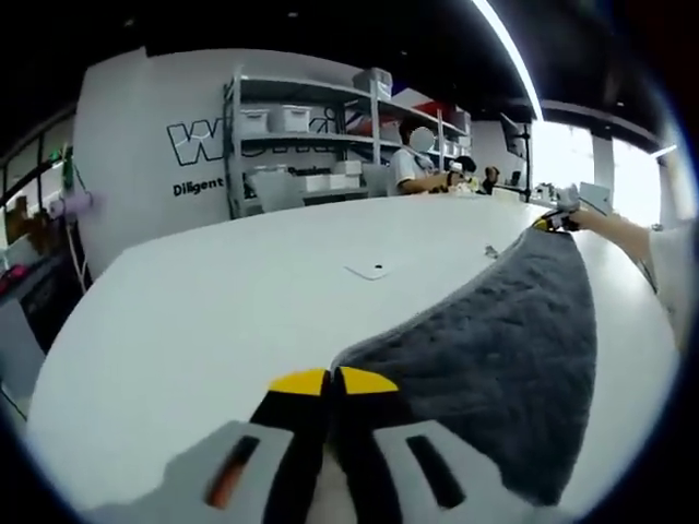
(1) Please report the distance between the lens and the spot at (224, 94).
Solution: The camera is 166.7 centimeters from the spot at (224, 94).
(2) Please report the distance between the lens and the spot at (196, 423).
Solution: The camera is 9.5 centimeters from the spot at (196, 423).
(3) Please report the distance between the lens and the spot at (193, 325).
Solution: The camera is 18.9 centimeters from the spot at (193, 325).
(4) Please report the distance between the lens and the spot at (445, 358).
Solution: The camera is 12.5 centimeters from the spot at (445, 358).
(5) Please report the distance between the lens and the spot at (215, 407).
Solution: The camera is 11.0 centimeters from the spot at (215, 407).
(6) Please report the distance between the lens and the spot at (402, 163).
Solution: The camera is 148.8 centimeters from the spot at (402, 163).
